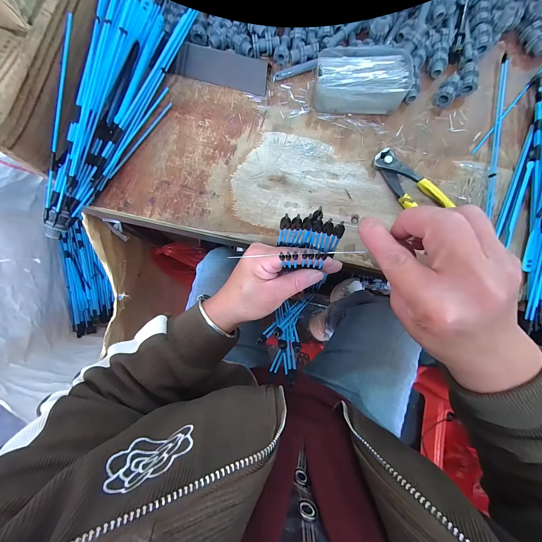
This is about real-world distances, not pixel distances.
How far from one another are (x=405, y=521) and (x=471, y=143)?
417mm

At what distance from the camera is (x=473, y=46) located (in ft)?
1.117

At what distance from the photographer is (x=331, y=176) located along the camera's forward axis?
32.6cm

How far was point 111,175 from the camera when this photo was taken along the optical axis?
0.316m

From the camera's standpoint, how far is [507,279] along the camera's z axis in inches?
5.03

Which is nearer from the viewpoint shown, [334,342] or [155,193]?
[155,193]

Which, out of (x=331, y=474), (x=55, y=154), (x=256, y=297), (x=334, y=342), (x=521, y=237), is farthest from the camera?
(x=334, y=342)

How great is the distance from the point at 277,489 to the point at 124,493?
0.086 metres

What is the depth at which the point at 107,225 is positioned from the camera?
40.0 cm

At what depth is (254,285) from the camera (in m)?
0.225

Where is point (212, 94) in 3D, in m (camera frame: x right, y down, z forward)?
(-0.083, -0.251, 0.346)

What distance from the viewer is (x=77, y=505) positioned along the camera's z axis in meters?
0.125

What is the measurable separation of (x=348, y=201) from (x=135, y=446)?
0.325 metres

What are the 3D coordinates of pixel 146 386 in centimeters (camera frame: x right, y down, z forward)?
(-12.0, 11.1, 23.6)

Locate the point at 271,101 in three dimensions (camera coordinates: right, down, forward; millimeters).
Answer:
(0, -238, 344)

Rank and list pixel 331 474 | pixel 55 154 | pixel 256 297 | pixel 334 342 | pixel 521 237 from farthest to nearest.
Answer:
1. pixel 334 342
2. pixel 521 237
3. pixel 55 154
4. pixel 256 297
5. pixel 331 474

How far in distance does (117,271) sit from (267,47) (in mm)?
395

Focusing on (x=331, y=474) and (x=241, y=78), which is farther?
(x=241, y=78)

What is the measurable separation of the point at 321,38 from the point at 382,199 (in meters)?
0.244

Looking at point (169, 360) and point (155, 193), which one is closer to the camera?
point (169, 360)

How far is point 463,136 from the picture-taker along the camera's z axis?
1.090ft

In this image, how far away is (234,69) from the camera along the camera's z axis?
337mm

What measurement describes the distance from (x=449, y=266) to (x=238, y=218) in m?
0.238
